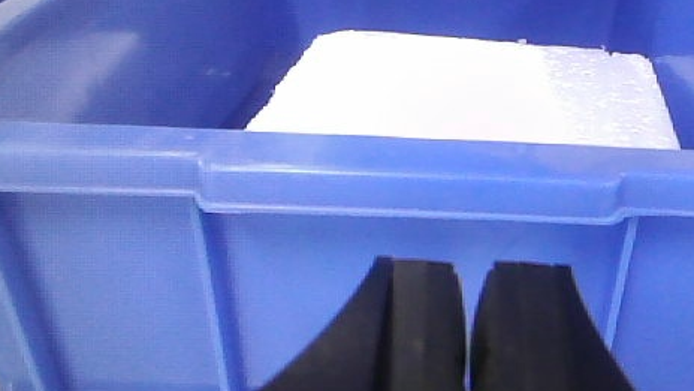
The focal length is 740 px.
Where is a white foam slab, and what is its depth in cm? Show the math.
Pixel: (358, 81)
Opposite edges: (284, 80), (663, 97)
Apparent size = sqrt((663 - 284)^2 + (97 - 80)^2) = 379 px
Real size: about 25.6 cm
Depth = focal length * real size / apparent size = 740 * 25.6 / 379 = 50.0 cm
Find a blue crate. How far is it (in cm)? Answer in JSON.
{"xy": [172, 253], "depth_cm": 24.6}
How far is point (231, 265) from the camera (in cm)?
25.0
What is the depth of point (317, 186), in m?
0.209
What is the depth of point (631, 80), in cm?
50.9
